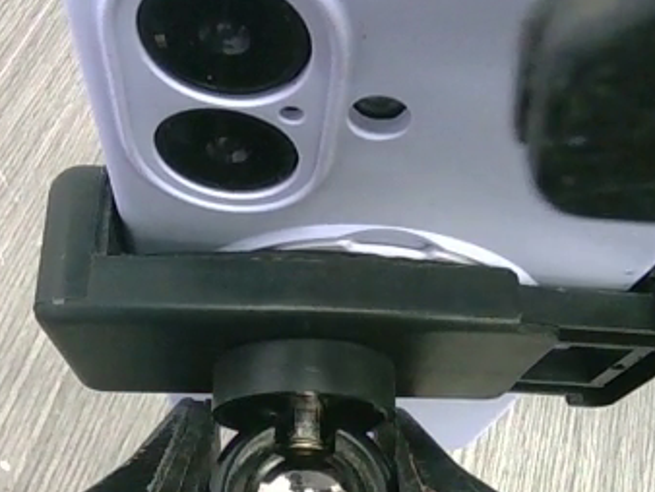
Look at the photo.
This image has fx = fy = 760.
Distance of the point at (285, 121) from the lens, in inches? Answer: 3.2
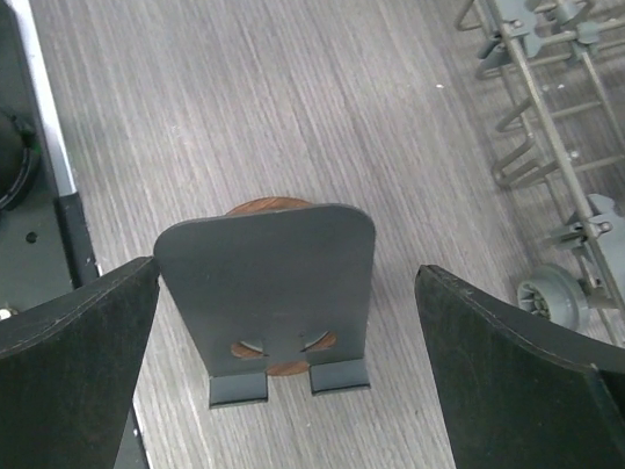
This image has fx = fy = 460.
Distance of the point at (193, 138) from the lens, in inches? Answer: 9.8
